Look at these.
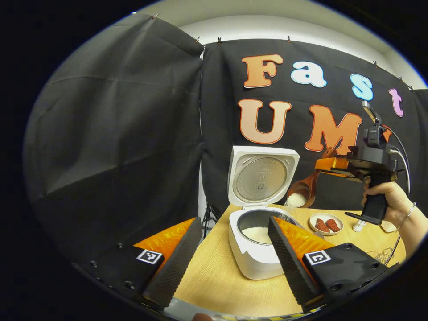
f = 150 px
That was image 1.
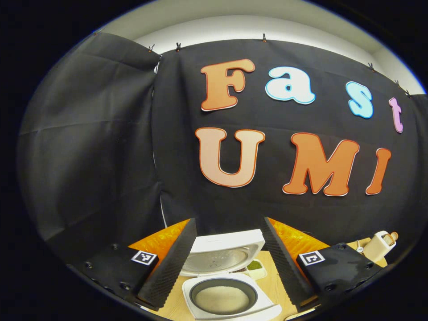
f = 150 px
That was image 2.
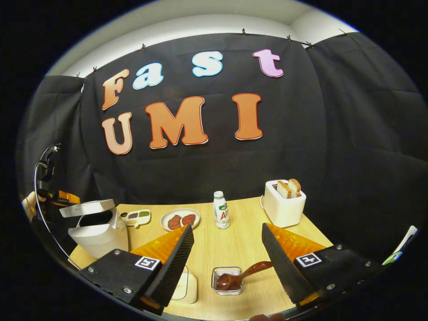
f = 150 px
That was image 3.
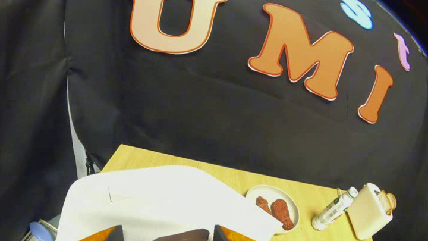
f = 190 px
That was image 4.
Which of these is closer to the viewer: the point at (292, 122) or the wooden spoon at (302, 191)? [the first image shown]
Going with the wooden spoon at (302, 191).
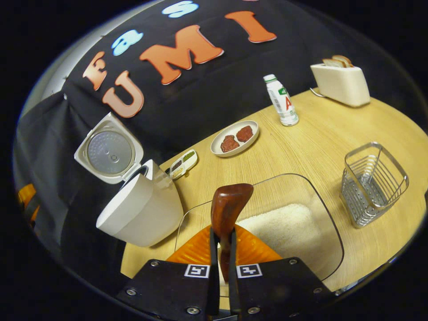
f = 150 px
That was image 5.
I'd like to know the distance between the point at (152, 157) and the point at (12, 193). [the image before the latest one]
About 58.1 centimetres, straight-line.
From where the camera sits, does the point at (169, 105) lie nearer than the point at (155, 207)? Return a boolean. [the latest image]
false
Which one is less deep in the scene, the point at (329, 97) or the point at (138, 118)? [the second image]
Closer: the point at (329, 97)
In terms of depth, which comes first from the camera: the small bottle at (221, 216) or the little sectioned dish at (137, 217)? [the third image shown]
The small bottle is nearer.
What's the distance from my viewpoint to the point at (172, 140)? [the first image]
Estimated at 72.1 centimetres.
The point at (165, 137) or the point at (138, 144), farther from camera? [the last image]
the point at (165, 137)
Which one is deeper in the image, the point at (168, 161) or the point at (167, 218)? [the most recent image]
My answer is the point at (168, 161).
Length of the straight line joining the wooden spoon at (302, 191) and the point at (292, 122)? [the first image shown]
Looks like 53.2 centimetres.
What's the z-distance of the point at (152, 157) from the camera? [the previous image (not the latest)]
I'd estimate 59.6 centimetres.
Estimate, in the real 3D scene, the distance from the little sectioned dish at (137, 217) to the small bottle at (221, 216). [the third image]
I'd say 48.7 centimetres.
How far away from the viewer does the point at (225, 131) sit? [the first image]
87.5 centimetres or so.
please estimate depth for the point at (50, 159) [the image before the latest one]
Somewhere near 57.6 centimetres.
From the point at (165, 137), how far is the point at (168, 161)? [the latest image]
~17.5 centimetres
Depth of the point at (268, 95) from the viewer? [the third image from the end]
It's about 72.3 centimetres away.
